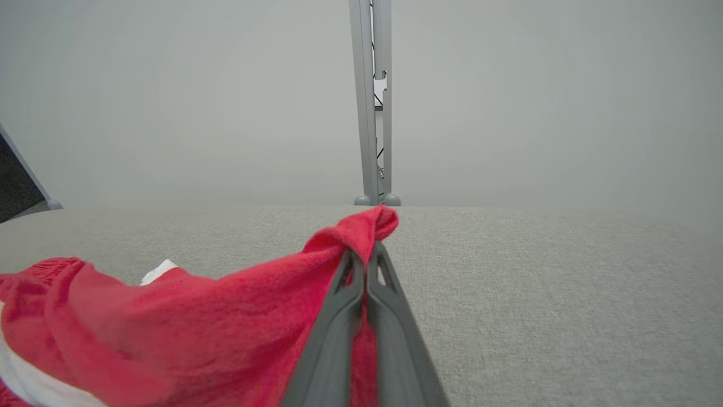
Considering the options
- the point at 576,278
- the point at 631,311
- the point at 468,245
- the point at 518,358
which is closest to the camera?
the point at 518,358

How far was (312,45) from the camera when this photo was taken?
0.518 metres

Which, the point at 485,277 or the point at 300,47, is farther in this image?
the point at 300,47

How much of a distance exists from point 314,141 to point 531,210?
44.8 cm

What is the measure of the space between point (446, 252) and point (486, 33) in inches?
17.00

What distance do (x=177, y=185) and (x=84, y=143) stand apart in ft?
0.843

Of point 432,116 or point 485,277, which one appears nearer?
point 485,277

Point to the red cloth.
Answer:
(350, 237)

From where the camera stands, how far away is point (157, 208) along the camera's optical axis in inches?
16.28

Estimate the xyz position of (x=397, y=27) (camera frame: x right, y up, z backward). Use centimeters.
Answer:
(6.6, 35.2, -48.9)

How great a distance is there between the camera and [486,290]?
22.4 centimetres

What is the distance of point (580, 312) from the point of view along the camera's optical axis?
0.201m

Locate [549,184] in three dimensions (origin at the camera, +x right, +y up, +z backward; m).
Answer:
(0.405, 0.089, -0.592)

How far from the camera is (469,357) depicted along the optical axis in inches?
6.91

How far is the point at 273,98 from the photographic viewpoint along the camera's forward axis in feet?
1.902

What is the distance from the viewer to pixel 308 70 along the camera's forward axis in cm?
54.2

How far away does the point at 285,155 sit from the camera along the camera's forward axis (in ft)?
2.113

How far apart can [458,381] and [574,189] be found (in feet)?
1.993
